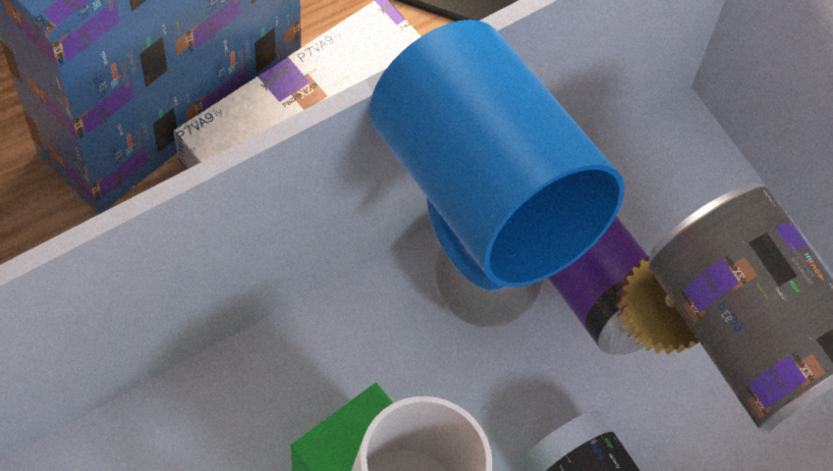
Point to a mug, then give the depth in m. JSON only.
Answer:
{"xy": [493, 157], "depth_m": 0.831}

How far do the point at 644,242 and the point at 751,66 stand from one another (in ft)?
0.425

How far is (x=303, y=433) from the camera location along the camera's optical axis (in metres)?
1.037

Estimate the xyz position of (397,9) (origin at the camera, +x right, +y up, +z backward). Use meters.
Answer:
(-0.013, 0.152, -1.166)

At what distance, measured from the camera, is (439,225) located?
0.929m

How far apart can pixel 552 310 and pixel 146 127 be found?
0.895 feet

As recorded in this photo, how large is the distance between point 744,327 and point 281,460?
30.7 centimetres

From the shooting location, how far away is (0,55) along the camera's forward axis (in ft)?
3.727

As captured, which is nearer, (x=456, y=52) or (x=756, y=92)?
(x=456, y=52)

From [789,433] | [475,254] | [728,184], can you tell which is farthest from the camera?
[728,184]

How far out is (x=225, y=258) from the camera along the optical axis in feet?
3.139

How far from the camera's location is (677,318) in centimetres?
93.3

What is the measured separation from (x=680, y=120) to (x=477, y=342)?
208mm

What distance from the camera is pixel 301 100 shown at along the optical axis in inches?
42.77

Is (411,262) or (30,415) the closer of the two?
(30,415)

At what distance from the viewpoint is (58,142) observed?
104.2 cm

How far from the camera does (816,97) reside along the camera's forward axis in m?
1.011

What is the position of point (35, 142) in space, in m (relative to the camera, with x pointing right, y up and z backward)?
(-0.238, 0.058, -1.090)
